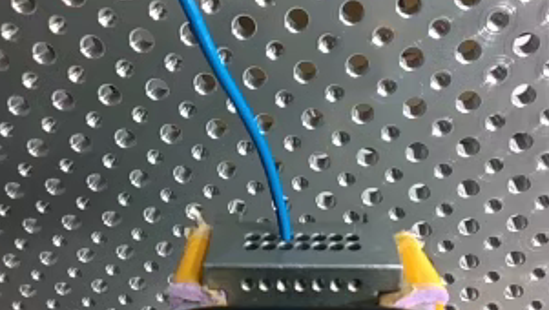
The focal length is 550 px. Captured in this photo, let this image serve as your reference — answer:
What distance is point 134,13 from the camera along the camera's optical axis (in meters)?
0.21

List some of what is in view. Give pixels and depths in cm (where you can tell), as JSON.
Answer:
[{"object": "grey connector", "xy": [303, 272], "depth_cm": 12.2}, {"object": "blue cable", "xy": [245, 121]}]

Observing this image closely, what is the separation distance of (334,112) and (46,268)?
6.60 inches

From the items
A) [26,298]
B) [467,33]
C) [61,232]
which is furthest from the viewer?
[26,298]

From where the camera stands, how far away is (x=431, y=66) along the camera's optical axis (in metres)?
0.20

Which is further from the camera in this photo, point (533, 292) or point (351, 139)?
point (533, 292)

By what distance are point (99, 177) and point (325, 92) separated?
0.364 feet

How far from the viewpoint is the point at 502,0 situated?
0.19m

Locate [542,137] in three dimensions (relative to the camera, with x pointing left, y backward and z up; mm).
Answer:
(-105, -213, 7)

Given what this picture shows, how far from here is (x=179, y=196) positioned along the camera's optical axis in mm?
247

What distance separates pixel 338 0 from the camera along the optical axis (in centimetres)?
19.6

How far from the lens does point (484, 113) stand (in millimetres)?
211

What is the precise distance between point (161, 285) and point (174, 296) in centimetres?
16.1

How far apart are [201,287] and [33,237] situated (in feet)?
0.58

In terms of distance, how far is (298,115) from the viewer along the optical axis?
22.0 centimetres

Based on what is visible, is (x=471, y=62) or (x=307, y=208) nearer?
(x=471, y=62)

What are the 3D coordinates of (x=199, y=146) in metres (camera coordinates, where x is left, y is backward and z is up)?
(0.032, -0.238, 0.004)

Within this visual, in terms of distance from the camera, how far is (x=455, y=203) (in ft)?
0.76
